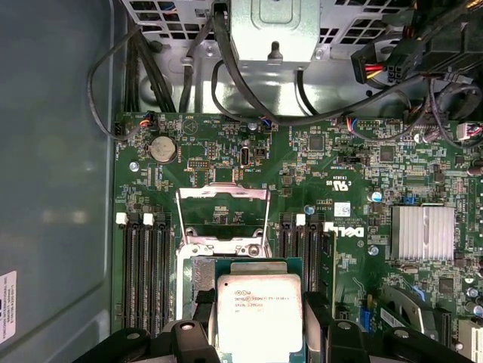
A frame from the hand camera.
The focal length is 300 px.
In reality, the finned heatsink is 4.5 cm wide.
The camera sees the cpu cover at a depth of 24.0 cm.
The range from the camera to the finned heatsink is 23.0 cm.
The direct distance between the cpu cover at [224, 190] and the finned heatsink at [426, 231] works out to 16.0 cm.
